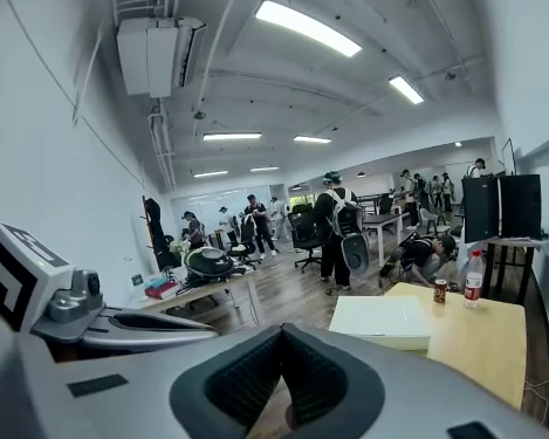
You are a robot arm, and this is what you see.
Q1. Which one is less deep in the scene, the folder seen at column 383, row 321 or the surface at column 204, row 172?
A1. The folder seen at column 383, row 321

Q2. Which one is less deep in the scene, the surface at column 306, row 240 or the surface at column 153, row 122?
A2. The surface at column 153, row 122

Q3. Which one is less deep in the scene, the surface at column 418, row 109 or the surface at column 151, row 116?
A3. The surface at column 151, row 116

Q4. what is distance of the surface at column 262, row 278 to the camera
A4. 3.18 m

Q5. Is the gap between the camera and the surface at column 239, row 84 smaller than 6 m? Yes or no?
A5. Yes

